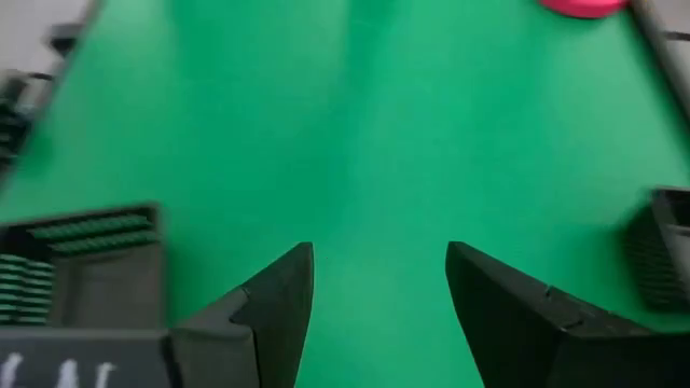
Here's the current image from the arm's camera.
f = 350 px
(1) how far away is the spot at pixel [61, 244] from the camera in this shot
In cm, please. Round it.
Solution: 27 cm
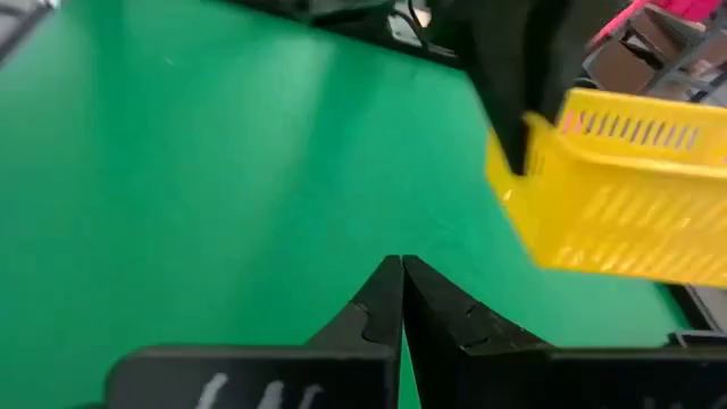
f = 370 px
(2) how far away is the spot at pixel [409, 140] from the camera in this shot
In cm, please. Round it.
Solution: 45 cm
